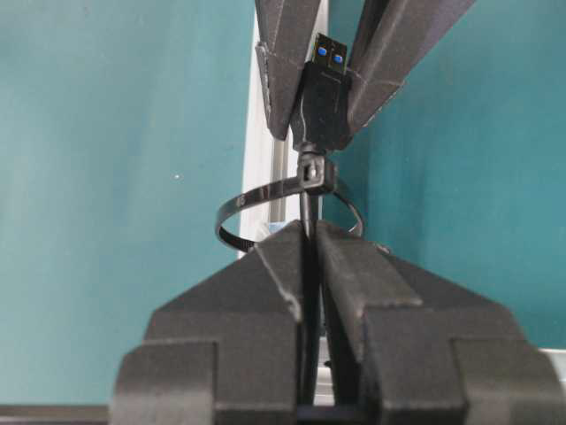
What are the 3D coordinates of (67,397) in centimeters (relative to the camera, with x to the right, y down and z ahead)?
(-7.9, 6.6, 21.4)

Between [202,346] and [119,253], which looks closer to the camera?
[202,346]

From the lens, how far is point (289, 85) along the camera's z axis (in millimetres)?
154

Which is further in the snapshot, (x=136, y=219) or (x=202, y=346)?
(x=136, y=219)

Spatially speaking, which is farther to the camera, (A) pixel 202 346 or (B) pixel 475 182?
(B) pixel 475 182

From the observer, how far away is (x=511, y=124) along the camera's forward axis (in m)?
0.251

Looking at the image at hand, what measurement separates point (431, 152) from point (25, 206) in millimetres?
171

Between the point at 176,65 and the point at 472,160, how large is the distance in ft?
0.445

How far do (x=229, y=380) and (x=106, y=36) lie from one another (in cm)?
22.7

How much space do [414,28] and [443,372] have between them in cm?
8.8

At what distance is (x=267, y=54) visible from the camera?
0.140 m

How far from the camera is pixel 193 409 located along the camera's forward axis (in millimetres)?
65

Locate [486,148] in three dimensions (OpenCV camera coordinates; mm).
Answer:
(89, -31, 247)

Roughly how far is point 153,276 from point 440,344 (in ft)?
0.557

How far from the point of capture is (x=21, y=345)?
21.9 cm

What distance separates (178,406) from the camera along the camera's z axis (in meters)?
0.065

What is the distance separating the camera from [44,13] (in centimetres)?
26.1

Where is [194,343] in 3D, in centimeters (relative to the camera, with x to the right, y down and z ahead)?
(-1.1, 1.5, 7.3)

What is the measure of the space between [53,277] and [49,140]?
0.195ft

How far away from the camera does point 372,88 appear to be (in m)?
0.147

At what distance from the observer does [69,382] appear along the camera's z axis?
0.707 feet
